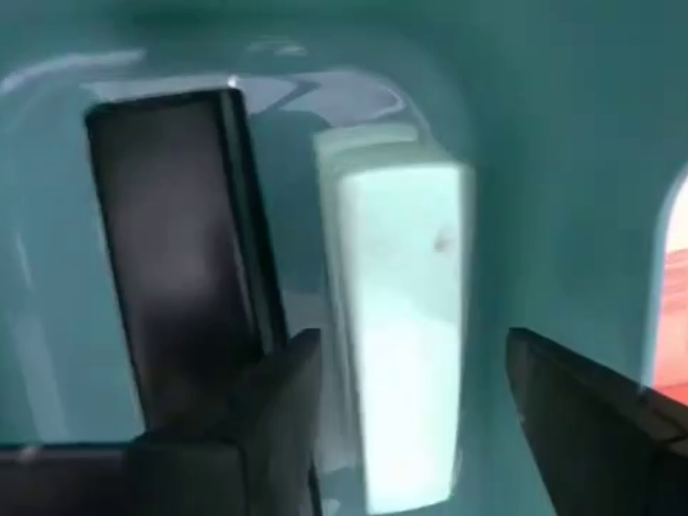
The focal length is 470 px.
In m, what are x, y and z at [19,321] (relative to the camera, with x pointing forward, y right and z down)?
(0.155, -0.105, 0.021)

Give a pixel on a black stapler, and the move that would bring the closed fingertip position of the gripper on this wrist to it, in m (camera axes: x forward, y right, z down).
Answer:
(177, 235), offset (0.003, -0.055, -0.025)

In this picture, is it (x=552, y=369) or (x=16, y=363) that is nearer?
(x=552, y=369)

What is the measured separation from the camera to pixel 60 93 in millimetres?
142

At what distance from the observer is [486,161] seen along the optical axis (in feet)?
0.495

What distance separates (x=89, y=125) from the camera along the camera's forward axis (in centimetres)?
11.0

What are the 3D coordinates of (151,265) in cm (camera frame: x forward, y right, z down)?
(11.2, -4.5, 0.2)

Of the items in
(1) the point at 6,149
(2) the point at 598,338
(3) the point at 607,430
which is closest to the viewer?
(3) the point at 607,430

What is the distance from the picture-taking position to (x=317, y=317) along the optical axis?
0.546ft

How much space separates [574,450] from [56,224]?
0.156 metres

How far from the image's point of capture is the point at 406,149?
0.377 feet

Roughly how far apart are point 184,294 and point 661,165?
106mm

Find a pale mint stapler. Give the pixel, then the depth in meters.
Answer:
(394, 287), 0.116 meters

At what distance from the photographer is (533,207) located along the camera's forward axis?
0.130 metres

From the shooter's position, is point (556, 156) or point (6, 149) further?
point (6, 149)

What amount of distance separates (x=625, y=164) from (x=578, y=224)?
0.021m

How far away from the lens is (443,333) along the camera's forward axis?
121 millimetres

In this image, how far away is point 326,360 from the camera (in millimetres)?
166

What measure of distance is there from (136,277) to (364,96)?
89 millimetres
